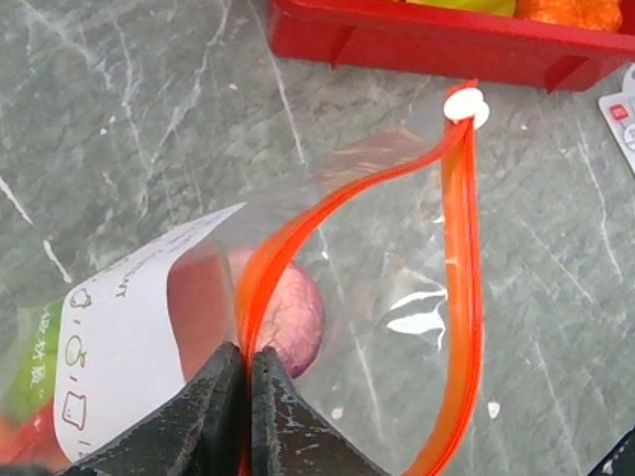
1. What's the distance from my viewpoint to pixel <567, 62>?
48.6 cm.
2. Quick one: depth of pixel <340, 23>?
40.6 cm.
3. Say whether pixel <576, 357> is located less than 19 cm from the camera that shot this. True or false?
False.
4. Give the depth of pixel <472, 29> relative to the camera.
42.2 cm.
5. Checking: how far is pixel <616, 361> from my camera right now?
46.7 cm.
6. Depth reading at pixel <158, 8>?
45.0 cm.
